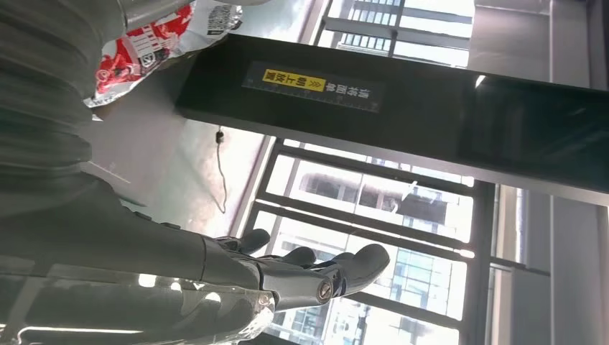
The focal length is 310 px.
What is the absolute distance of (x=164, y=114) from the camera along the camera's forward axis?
0.433m

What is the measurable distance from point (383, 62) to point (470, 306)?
2548 millimetres

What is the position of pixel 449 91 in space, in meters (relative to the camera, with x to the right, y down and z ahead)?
(0.197, -0.114, 0.413)

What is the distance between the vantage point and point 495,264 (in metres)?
2.444

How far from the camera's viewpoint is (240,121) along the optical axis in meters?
0.440

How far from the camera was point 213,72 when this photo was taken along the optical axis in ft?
1.518

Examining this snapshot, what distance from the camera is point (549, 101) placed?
0.398m

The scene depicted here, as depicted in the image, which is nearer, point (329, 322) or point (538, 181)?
point (538, 181)

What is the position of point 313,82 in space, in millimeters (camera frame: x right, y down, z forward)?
(14, -134, 439)

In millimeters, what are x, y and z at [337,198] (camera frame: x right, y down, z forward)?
(347, 215, 3130)

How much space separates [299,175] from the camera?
3241 millimetres

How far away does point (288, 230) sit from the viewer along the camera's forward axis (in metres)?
3.021

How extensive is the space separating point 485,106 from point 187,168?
0.495m

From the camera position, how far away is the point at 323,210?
10.106 feet

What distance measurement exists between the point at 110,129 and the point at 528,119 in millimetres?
510

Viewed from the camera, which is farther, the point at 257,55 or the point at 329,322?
the point at 329,322

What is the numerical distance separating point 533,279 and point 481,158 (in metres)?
2.557

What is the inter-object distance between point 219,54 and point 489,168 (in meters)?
0.410

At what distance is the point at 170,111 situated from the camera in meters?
0.445

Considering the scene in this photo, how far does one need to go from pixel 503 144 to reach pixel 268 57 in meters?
0.341

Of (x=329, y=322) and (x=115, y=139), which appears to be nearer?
(x=115, y=139)
